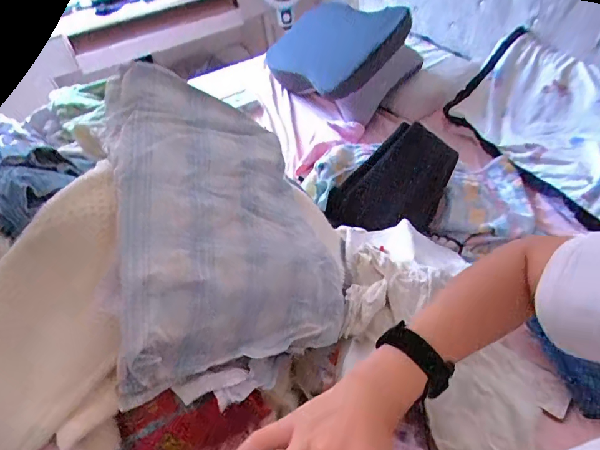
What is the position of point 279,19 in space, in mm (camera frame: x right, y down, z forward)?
(-117, -1191, 2320)

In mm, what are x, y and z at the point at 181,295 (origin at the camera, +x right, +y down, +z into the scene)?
(-134, 79, 451)

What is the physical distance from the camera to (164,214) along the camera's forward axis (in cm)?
47.6

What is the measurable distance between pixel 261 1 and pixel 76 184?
216.0 centimetres

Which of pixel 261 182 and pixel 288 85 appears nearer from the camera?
pixel 261 182

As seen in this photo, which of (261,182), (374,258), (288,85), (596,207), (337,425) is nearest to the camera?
(337,425)

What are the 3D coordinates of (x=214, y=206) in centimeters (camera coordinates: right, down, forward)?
(-11.1, -2.4, 51.6)

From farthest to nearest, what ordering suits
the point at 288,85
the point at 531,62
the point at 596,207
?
1. the point at 288,85
2. the point at 531,62
3. the point at 596,207

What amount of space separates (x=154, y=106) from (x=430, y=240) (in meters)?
0.645

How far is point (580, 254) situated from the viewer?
29.2cm

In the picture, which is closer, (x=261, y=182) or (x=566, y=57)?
(x=261, y=182)

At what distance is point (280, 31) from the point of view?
7.931 ft

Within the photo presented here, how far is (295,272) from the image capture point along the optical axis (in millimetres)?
567

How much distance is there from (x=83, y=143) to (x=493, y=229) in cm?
83.8

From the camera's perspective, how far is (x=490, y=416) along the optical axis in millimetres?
685

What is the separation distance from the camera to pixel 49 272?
17.96 inches

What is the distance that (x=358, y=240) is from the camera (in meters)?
0.846

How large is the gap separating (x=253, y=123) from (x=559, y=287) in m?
0.502

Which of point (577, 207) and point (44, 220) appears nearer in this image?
point (44, 220)

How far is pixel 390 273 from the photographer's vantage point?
2.479ft

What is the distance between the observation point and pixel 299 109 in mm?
1523

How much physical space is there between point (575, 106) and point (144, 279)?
1325 mm

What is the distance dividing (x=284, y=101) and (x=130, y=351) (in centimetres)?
131.3
